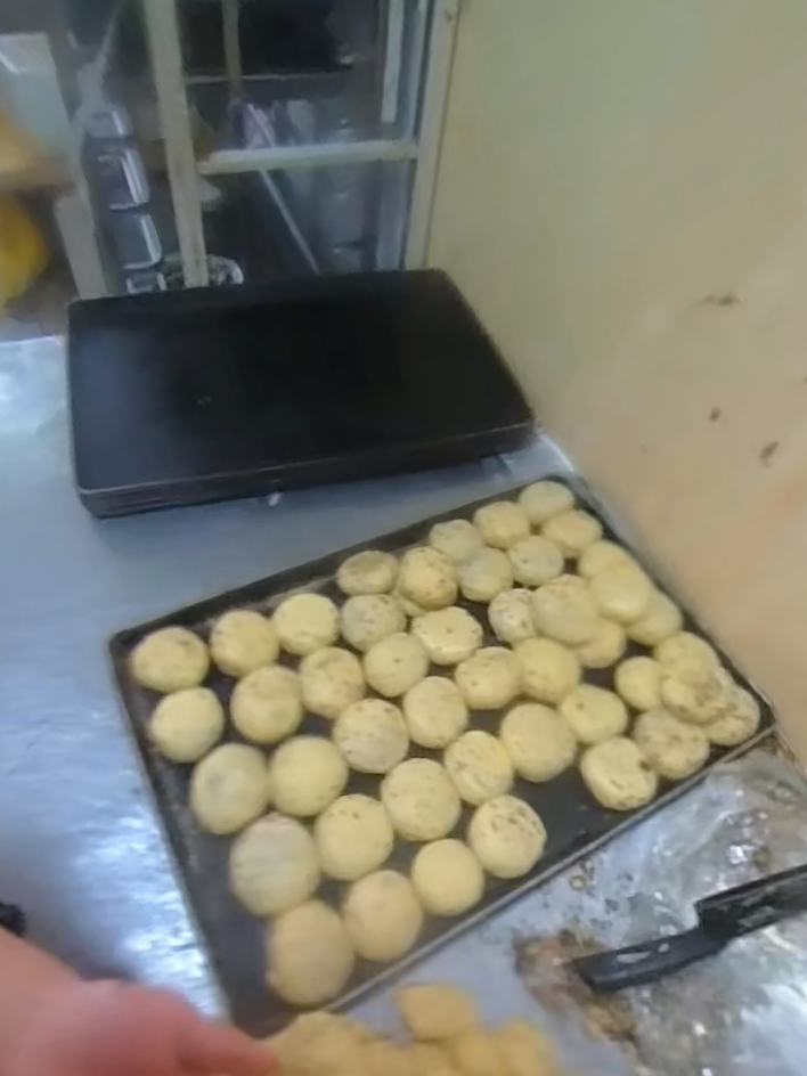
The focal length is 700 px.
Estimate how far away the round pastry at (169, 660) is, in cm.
69.8
